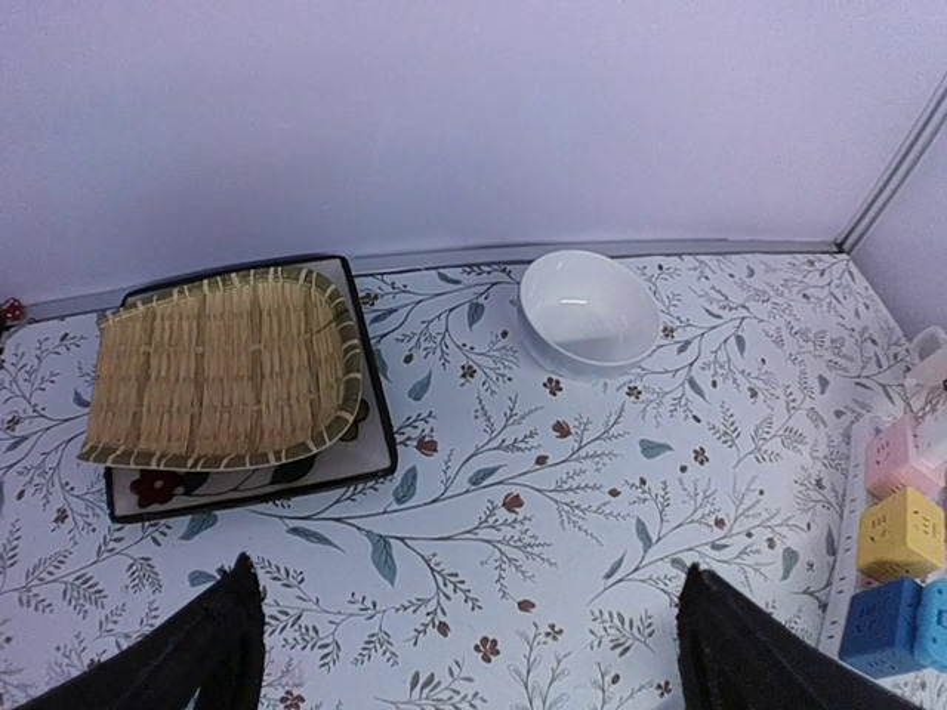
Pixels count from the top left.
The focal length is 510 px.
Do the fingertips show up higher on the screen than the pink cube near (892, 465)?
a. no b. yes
a
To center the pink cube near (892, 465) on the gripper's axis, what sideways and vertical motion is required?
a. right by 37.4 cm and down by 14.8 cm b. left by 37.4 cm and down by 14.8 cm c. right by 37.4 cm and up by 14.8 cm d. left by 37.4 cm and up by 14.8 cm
a
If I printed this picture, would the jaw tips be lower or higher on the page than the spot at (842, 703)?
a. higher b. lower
a
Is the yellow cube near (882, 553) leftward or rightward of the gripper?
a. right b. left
a
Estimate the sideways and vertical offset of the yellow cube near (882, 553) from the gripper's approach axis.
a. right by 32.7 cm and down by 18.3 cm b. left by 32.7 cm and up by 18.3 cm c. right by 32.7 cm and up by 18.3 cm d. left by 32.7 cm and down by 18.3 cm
a
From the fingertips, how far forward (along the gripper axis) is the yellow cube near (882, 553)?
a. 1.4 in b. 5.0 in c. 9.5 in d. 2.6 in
b
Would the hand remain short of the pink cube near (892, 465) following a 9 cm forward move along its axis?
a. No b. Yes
b
